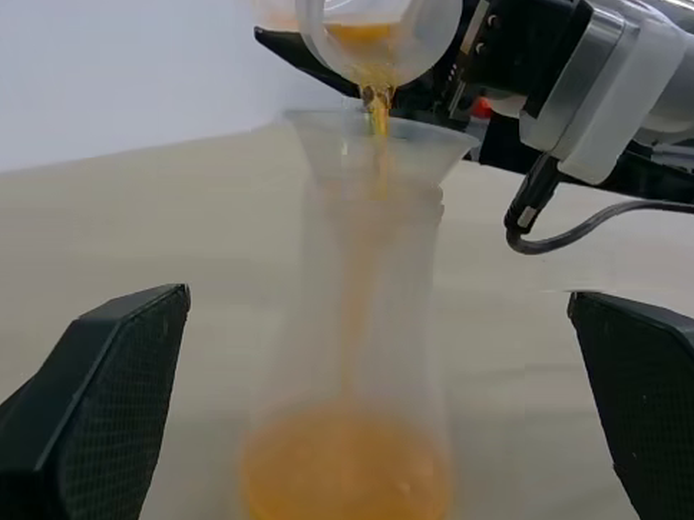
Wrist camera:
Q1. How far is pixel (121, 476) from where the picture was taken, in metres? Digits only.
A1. 0.070

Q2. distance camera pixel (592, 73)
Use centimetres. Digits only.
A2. 17.7

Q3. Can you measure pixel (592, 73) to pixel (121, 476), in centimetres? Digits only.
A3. 17.3

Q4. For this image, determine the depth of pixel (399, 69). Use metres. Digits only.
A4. 0.184

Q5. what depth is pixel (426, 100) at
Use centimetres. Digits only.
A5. 21.3

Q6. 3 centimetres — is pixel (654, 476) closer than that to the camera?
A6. No

